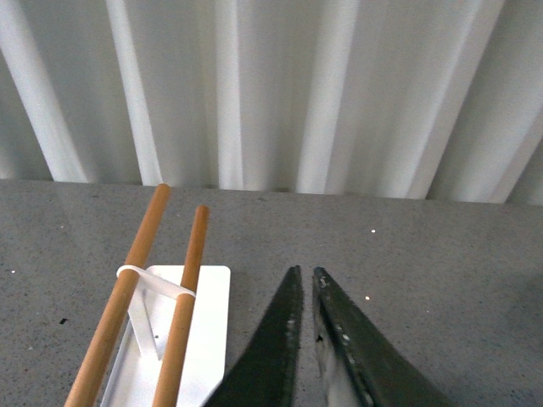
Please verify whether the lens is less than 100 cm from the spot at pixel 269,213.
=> yes
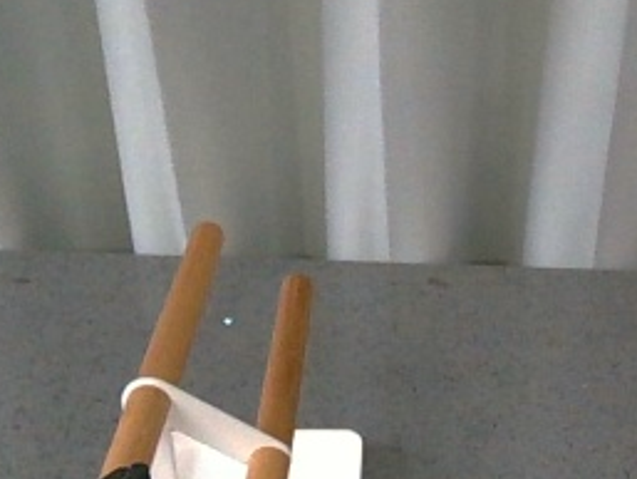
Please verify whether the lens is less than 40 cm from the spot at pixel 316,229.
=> no
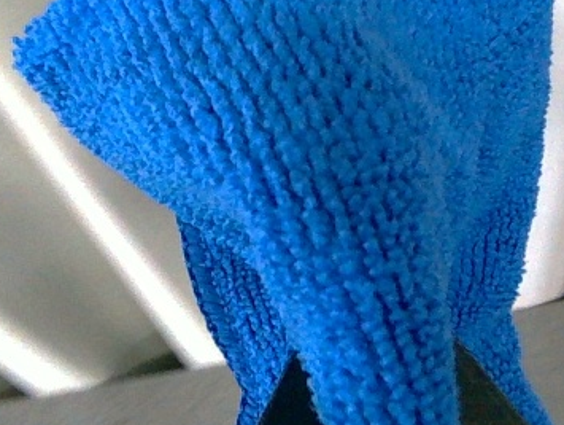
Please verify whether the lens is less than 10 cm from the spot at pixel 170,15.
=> yes
